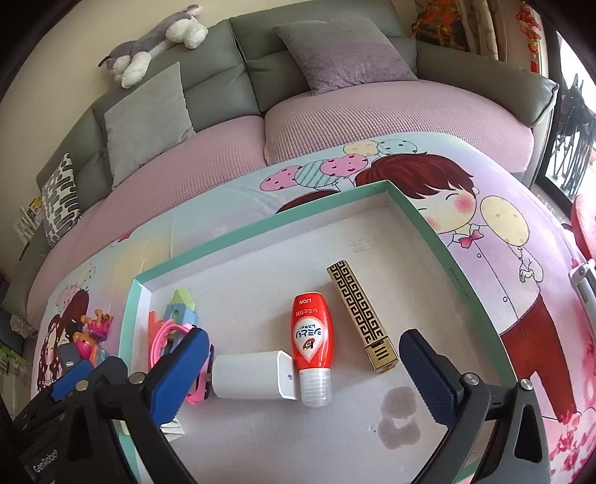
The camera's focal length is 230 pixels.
Is the red bottle located at (311, 328)'s width under 0.062 metres?
A. Yes
B. No
Answer: A. Yes
Estimate depth: the red bottle located at (311, 328).
A. 0.386 metres
B. 0.233 metres
C. 0.140 metres
Answer: C. 0.140 metres
